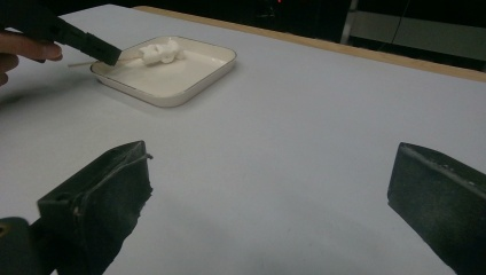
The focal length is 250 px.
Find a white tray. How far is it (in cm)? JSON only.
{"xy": [161, 83], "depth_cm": 31.7}
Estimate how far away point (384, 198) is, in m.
0.19
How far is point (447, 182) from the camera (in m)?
0.07
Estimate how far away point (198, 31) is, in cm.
47.2
